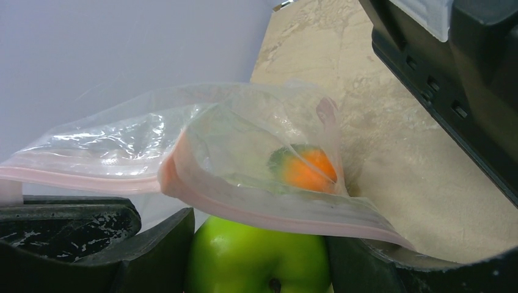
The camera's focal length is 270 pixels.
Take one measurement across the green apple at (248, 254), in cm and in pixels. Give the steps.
Real size ≈ 6.2 cm
Edge pixels: (189, 254), (327, 254)
Size in the image = 327 - 189 = 138 px
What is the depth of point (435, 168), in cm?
25.7
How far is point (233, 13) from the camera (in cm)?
57.0
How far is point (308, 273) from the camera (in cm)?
11.5
